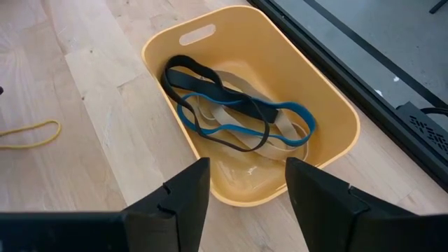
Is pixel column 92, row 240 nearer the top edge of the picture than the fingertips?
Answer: no
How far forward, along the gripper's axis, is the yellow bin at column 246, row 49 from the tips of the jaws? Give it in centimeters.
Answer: 21.7 cm
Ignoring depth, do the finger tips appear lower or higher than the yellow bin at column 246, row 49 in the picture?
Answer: lower
